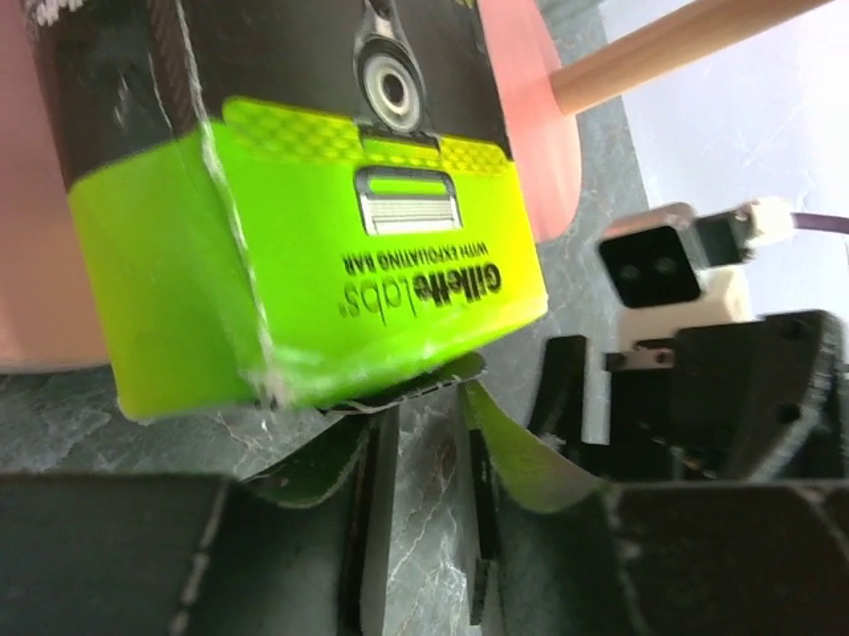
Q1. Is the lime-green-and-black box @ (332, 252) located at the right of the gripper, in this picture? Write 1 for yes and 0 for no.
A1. 0

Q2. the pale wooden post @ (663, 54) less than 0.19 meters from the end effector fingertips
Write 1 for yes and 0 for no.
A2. 0

